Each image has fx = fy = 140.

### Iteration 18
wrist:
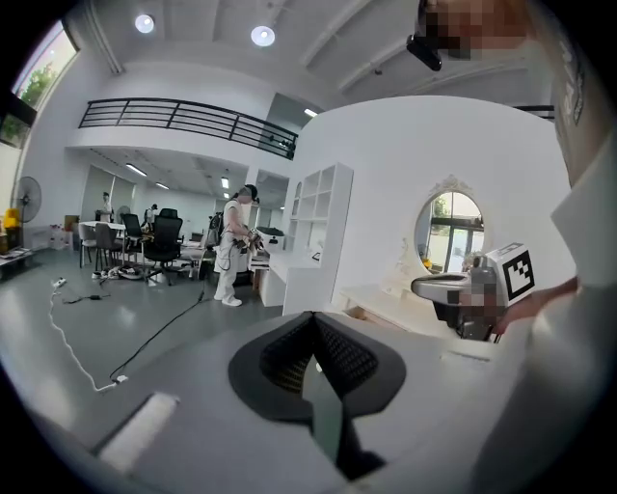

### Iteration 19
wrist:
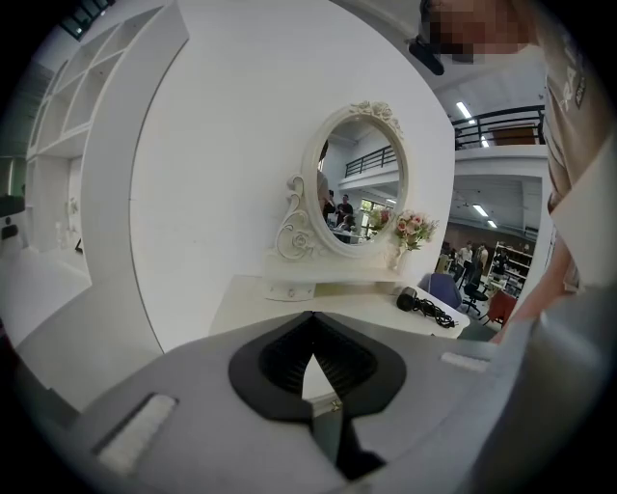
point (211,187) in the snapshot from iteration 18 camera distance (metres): 4.43
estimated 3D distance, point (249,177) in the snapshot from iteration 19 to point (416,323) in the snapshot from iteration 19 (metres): 0.80
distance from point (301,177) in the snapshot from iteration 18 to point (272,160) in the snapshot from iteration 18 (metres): 1.01
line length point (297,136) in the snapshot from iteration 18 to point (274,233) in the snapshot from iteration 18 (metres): 2.74
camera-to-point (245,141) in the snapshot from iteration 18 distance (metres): 2.84
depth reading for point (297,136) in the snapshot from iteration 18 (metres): 3.35
